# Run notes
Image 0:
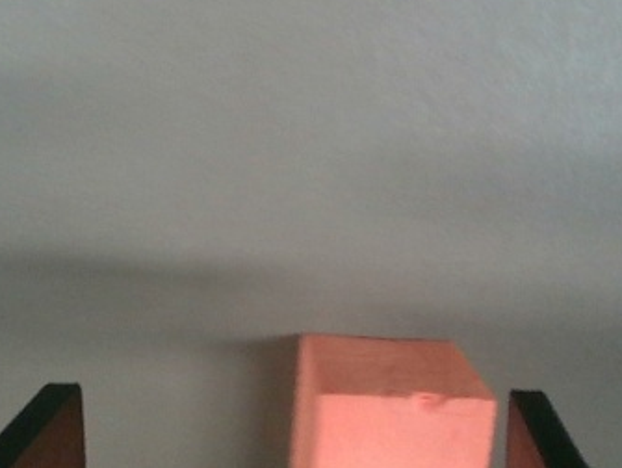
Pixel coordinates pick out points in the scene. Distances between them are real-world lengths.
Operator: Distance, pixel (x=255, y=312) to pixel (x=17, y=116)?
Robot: 11.5 cm.
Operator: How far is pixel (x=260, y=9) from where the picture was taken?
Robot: 26.2 cm.
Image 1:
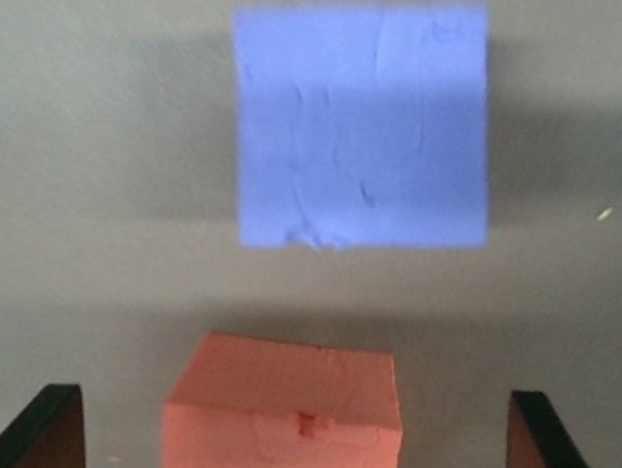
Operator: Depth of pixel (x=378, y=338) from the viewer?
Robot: 24.5 cm.
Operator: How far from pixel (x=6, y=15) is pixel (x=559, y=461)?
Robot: 20.7 cm.
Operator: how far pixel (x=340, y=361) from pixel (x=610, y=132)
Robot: 11.5 cm.
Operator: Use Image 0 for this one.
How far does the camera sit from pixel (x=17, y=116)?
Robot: 26.5 cm.
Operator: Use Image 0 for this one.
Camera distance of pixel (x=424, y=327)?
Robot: 29.3 cm.
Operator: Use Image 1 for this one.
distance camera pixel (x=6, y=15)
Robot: 23.0 cm.
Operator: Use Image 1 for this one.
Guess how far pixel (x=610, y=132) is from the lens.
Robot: 22.9 cm.
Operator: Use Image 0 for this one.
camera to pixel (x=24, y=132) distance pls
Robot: 26.6 cm.
